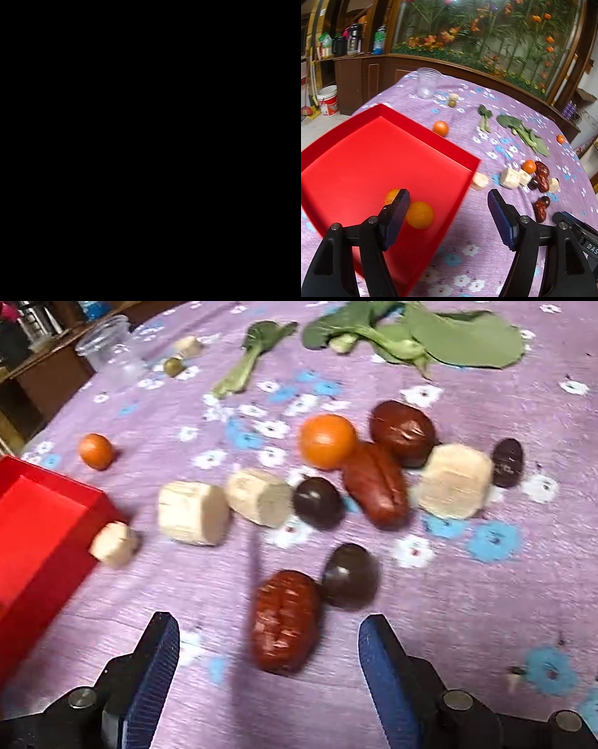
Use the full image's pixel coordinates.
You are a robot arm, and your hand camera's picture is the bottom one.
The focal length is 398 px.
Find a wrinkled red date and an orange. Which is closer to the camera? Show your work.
Wrinkled red date: at (286, 622), depth ≈ 15.3 cm
Orange: at (326, 440), depth ≈ 21.9 cm
Compare the depths: 15.3 < 21.9
Closer to the camera: wrinkled red date
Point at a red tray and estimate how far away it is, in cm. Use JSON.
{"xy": [41, 525], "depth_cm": 31.3}
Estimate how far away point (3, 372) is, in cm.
150.0
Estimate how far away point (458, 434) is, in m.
0.216
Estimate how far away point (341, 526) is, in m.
0.203
